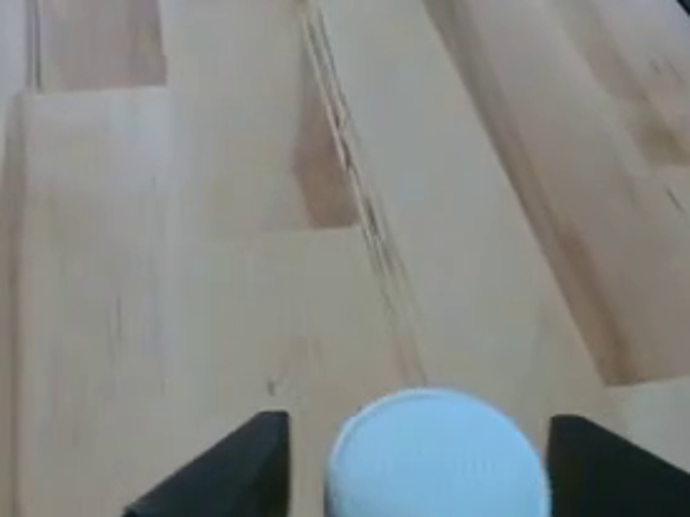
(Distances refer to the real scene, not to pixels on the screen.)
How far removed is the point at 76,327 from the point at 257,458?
0.107 metres

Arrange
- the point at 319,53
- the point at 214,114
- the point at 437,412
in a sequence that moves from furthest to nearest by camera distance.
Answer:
the point at 319,53
the point at 214,114
the point at 437,412

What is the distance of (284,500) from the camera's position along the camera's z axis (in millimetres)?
93

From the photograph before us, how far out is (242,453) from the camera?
0.293 ft

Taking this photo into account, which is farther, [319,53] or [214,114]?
[319,53]

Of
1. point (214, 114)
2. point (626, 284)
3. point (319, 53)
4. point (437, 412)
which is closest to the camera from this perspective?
point (437, 412)

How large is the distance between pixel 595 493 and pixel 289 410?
3.61 inches

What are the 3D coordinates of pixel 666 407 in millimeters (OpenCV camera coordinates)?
(71, 33, 176)

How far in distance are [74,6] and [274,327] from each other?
5.78 inches

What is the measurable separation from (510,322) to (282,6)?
145mm

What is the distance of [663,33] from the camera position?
0.284 metres

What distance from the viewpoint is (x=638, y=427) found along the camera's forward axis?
6.78 inches

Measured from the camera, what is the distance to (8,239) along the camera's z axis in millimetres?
198

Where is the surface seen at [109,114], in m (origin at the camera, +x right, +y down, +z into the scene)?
(-0.066, -0.040, 0.233)

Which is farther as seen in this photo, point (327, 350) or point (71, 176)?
point (71, 176)

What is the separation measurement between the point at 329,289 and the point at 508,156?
72 millimetres

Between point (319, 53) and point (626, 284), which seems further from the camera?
point (319, 53)

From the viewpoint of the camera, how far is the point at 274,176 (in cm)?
21.9

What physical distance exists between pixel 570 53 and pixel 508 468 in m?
0.207

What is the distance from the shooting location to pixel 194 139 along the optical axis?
22.8cm

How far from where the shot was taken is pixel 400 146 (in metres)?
0.232

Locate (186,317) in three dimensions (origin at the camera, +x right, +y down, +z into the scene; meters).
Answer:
(-0.036, 0.014, 0.185)

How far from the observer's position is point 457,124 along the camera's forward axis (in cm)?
24.0
